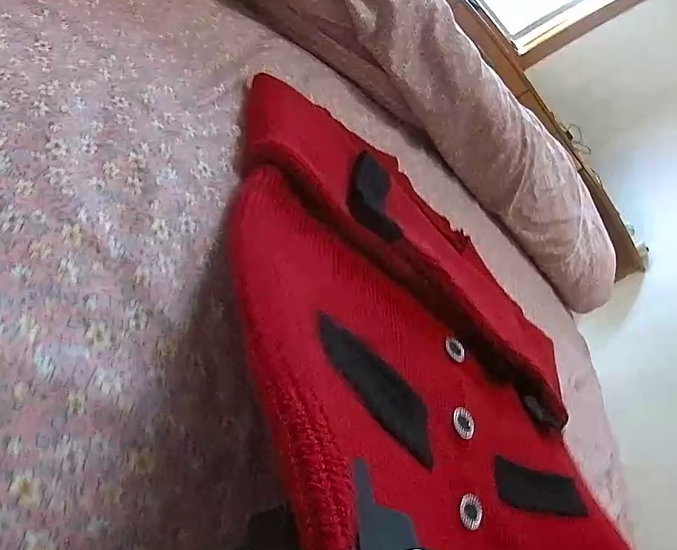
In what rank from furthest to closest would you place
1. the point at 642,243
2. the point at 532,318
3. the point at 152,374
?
the point at 642,243 → the point at 532,318 → the point at 152,374

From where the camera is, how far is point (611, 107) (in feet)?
8.282

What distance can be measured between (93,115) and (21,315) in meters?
0.136

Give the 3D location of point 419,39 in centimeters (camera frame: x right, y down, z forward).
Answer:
(10.8, -32.4, 55.1)

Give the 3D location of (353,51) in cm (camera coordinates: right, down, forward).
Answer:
(2.1, -29.8, 55.0)

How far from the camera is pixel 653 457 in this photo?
144.7 cm

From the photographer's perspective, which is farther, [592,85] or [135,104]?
[592,85]

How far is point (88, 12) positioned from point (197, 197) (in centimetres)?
20.7

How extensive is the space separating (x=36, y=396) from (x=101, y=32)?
27.5 cm

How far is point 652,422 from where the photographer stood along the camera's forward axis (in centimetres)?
154.2

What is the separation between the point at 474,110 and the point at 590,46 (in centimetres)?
253.6

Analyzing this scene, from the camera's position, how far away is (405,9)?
1.693 feet

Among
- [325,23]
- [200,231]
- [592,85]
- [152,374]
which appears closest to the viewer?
[152,374]

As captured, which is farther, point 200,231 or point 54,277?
point 200,231

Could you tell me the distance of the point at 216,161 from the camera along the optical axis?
0.929ft

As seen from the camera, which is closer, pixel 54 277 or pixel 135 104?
pixel 54 277

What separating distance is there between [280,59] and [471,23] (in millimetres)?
2029

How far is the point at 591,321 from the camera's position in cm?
205.4

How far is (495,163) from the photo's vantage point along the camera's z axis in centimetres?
69.8

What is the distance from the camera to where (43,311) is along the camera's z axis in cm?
14.8

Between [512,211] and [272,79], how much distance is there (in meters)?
0.538

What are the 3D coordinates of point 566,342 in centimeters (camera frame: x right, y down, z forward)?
(45.5, 11.8, 81.4)

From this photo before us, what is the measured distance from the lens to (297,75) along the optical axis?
0.479 m
